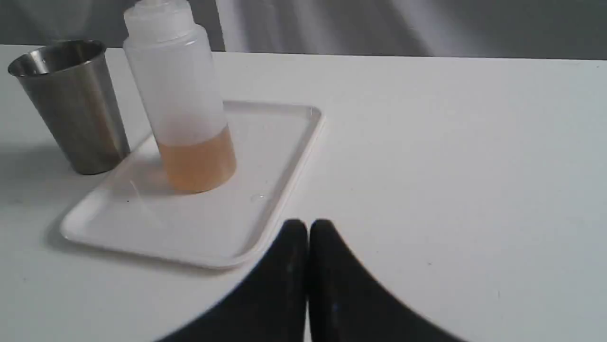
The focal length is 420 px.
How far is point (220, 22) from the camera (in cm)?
112.8
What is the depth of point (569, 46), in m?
0.971
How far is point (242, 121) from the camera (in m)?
0.527
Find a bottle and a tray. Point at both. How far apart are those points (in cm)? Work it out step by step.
Bottle: pixel (167, 50), depth ≈ 33.7 cm
Tray: pixel (205, 229), depth ≈ 37.3 cm
Gap in the image plane ≈ 14.9 cm
Depth gap = 37.3 - 33.7 = 3.6 cm
Distance = √(gap in the image plane² + depth gap²) = √(14.9² + 3.6²) = 15.3 cm
